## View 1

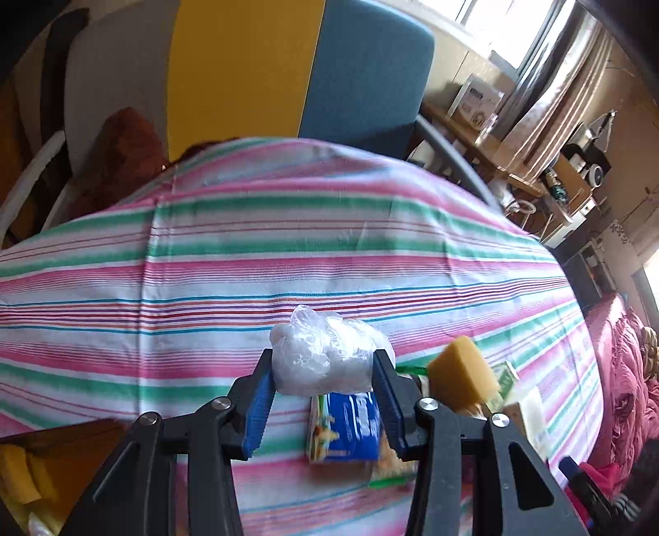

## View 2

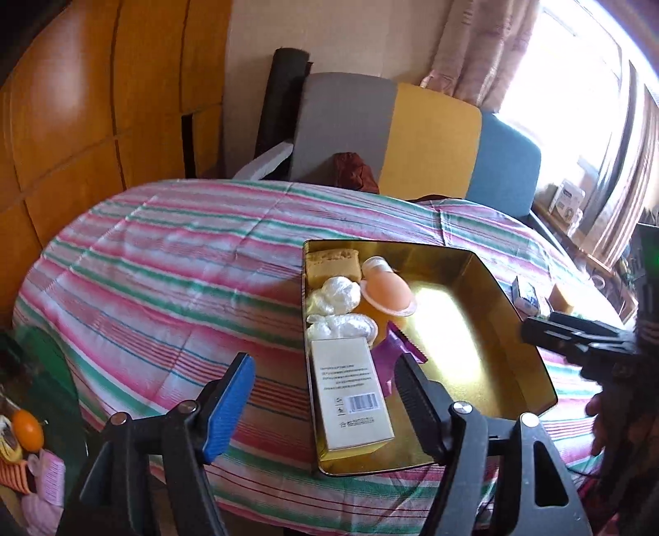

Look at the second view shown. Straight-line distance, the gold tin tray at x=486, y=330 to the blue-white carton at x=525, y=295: 13.9 centimeters.
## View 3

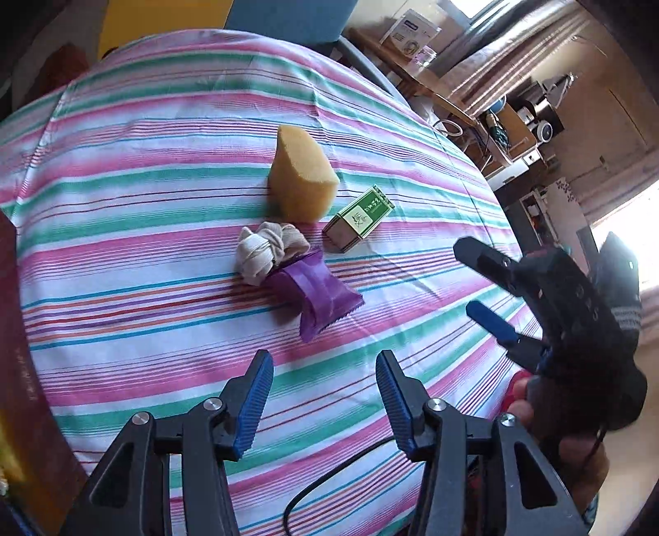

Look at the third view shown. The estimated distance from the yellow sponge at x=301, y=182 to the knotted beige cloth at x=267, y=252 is 5.4 centimeters.
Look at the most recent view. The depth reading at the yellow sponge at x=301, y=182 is 16.5 centimeters.
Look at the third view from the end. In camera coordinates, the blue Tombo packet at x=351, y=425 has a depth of 16.3 centimeters.
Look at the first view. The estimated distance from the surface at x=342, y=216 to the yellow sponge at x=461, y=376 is 19.5 centimeters.
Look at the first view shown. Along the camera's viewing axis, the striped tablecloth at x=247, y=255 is 23.5 centimeters out.
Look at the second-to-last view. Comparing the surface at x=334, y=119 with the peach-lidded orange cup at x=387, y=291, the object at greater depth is the surface at x=334, y=119.
